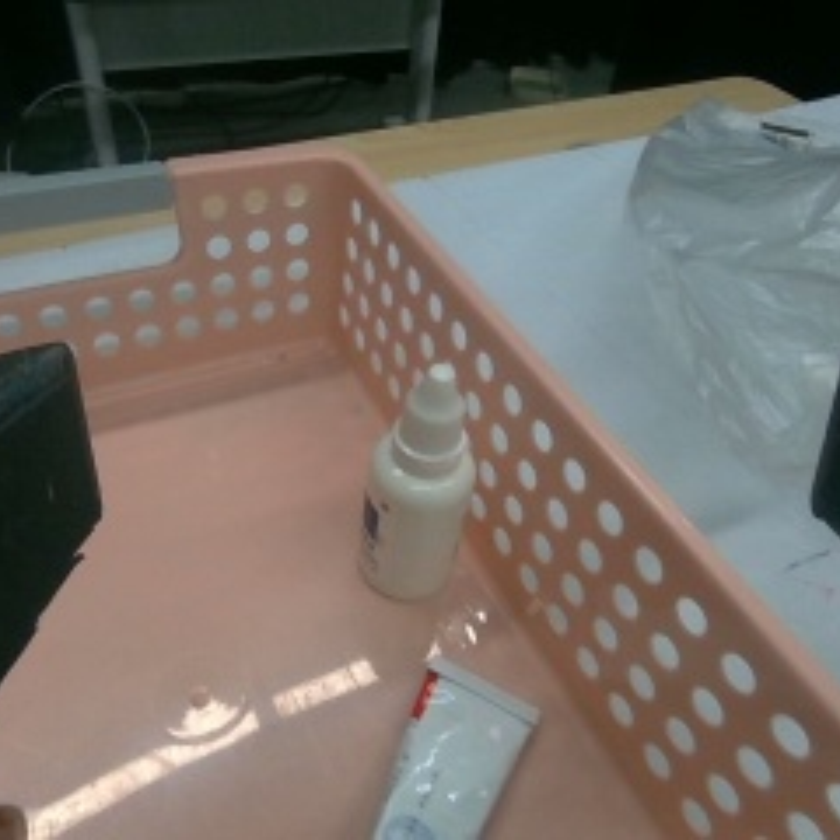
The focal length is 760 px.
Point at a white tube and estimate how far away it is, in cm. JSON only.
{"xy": [456, 757], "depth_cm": 19.9}
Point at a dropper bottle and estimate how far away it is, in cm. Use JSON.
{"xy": [421, 491], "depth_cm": 20.8}
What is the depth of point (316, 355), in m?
0.32
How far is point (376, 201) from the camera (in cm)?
25.7
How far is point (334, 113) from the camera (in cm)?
193.1
